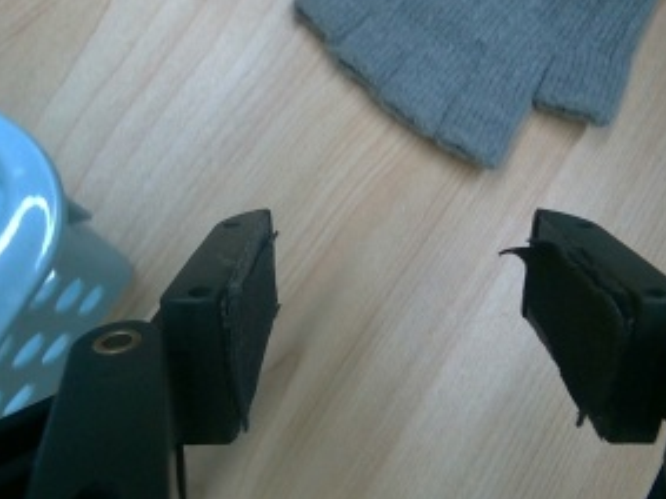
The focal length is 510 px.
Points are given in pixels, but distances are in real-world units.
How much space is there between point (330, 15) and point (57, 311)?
0.426 ft

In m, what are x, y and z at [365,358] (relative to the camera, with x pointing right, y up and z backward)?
(0.011, -0.035, -0.165)

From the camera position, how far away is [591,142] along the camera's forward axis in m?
0.19

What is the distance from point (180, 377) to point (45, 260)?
0.03m

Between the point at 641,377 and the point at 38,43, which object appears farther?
the point at 38,43

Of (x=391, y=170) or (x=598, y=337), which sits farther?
(x=391, y=170)

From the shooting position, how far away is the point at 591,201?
0.18 metres

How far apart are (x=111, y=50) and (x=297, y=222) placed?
0.09 metres

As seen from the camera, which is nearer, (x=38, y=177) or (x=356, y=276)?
(x=38, y=177)

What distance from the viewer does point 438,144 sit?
0.594 ft

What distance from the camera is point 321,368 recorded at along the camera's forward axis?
6.41 inches

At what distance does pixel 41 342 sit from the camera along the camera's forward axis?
4.86 inches

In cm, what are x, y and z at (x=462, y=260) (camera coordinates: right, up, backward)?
(4.5, -0.4, -17.4)

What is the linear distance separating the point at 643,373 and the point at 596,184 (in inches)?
5.06

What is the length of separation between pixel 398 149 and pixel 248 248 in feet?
0.33

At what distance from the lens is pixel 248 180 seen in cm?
17.3

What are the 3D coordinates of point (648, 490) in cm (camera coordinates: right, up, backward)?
(10.8, -8.3, -16.5)

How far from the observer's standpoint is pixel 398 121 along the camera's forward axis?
18.0cm

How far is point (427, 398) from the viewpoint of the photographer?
0.537 feet

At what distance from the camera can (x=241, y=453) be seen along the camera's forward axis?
6.14 inches

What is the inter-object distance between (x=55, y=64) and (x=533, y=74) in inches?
6.46
